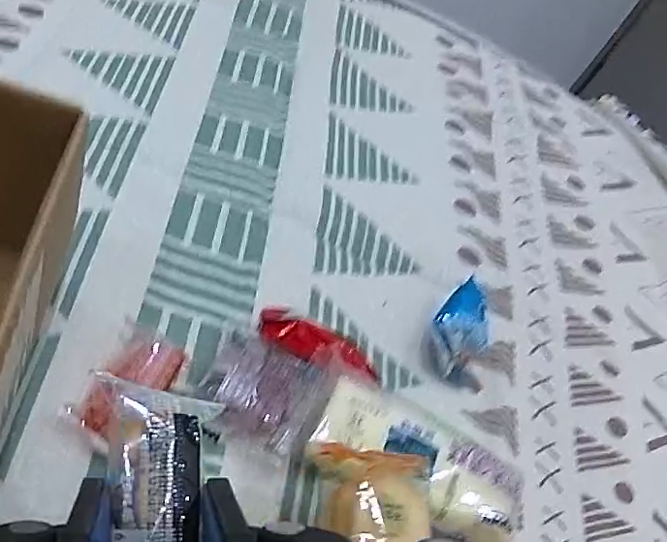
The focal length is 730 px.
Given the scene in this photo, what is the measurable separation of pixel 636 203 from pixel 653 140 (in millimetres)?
167

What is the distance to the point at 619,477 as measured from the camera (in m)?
0.41

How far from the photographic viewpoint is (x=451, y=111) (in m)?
0.57

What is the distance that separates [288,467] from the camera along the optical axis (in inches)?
12.25

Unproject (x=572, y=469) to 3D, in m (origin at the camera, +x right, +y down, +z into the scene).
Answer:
(0.147, 0.112, 0.402)

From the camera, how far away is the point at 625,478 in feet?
1.37

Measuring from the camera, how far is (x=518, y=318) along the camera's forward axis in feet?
1.51

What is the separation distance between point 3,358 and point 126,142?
23.1 cm

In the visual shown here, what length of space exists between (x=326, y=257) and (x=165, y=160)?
0.11 meters

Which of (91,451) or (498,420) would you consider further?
(498,420)

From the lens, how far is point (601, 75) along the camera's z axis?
1.67m

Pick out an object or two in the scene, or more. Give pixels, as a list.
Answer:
- cardboard box (29, 221)

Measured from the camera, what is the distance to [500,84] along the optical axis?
647mm

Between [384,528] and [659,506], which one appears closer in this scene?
[384,528]

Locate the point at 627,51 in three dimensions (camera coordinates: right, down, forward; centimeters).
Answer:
(73.0, -52.0, 158.3)

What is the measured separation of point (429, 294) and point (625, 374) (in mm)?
166

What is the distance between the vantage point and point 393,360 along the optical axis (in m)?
0.39

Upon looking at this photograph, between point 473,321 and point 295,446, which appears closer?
point 295,446
